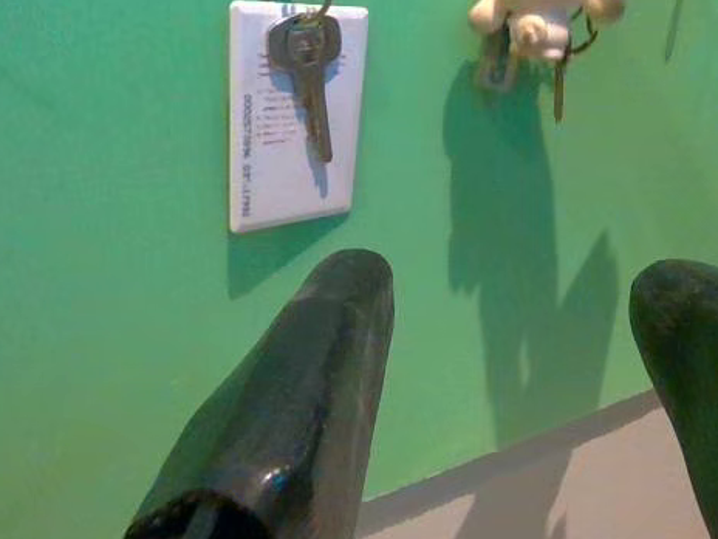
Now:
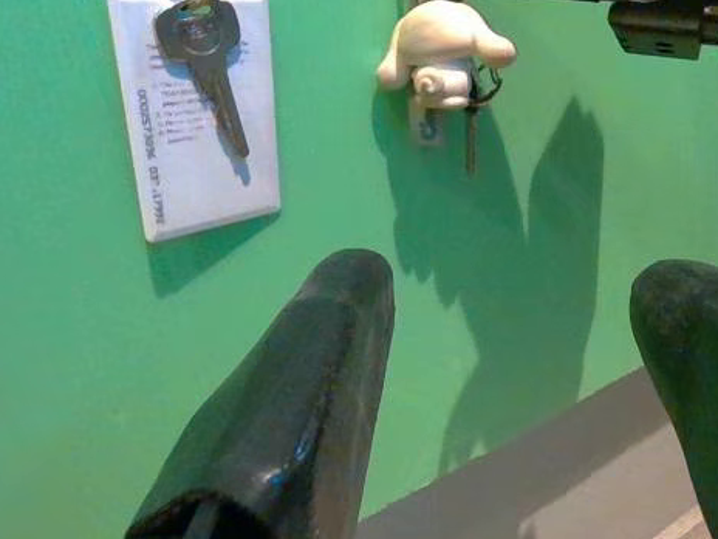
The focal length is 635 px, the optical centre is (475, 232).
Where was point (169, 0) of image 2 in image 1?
[283, 14]
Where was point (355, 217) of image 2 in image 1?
[418, 226]
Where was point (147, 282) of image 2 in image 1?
[224, 270]
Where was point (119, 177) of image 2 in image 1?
[213, 171]
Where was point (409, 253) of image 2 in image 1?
[463, 263]
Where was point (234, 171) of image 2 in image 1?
[315, 173]
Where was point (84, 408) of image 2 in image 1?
[150, 381]
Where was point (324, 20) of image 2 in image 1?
[418, 40]
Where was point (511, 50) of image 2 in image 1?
moved
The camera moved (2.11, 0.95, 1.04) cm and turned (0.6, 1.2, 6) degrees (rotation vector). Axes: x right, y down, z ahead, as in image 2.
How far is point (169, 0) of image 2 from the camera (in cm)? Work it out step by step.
In image 1: (283, 14)
Lens distortion: small
Without the rotation = (283, 14) rotated by (-0.6, -1.2, -6) degrees = (248, 42)
Shift in x = 248 - 169 = 79 px
Pixels from centre = 248 - 475 = -227 px
Depth = (focal length * move right - pixels from centre * move ahead) / shift = (635 * 2.11 - (-227) * 1.04) / 79 = (1339.85 - (-236.08)) / 79 = 1575.93 / 79 = 19.9 cm
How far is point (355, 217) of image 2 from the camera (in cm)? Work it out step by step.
In image 1: (418, 226)
Lens distortion: small
Without the rotation = (418, 226) rotated by (-0.6, -1.2, -6) degrees = (405, 239)
Shift in x = 405 - 355 = 50 px
Pixels from centre = 405 - 475 = -70 px
Depth = (focal length * move right - pixels from centre * move ahead) / shift = (635 * 2.11 - (-70) * 1.04) / 50 = (1339.85 - (-72.8)) / 50 = 1412.65 / 50 = 28.3 cm
